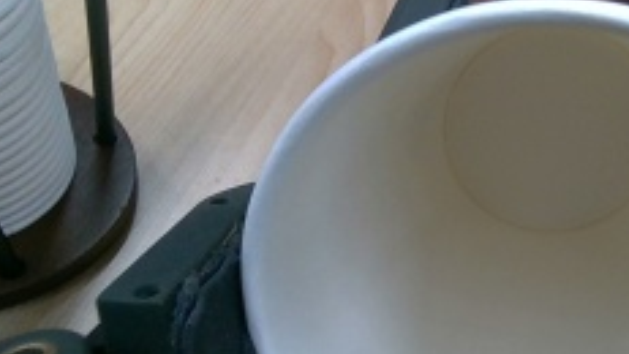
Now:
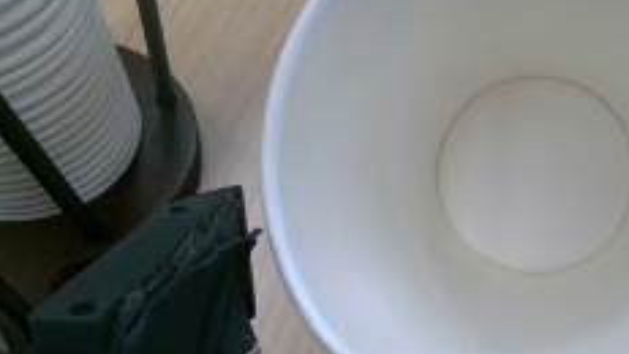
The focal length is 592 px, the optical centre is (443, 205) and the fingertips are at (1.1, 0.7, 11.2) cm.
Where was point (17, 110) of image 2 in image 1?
out of view
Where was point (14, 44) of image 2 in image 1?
out of view
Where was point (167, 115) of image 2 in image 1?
[105, 153]
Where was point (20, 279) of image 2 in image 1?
out of view
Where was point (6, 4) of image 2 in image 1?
out of view
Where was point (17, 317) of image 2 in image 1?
out of view
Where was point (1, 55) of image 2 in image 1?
out of view
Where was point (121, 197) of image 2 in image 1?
[46, 232]
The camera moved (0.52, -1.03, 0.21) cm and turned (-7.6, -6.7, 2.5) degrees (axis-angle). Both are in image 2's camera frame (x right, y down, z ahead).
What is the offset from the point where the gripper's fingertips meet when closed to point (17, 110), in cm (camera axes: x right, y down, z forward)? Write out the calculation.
In image 1: out of view, so can't triangulate
Estimated depth ≈ 16.7 cm
Right of the camera ≈ -12.2 cm
Down from the camera ≈ -2.7 cm
From the fingertips = (right, down, depth) - fingertips = (-12.2, -2.7, 16.7) - (1.1, 0.7, 11.2) = (-13.3, -3.4, 5.5) cm
Between the fingers? no
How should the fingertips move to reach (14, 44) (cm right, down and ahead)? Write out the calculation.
In image 1: out of view, so can't triangulate
Estimated depth ≈ 15.5 cm
Right of the camera ≈ -11.4 cm
Down from the camera ≈ -4.3 cm
From the fingertips = (right, down, depth) - fingertips = (-11.4, -4.3, 15.5) - (1.1, 0.7, 11.2) = (-12.5, -5.0, 4.3) cm
Between the fingers? no
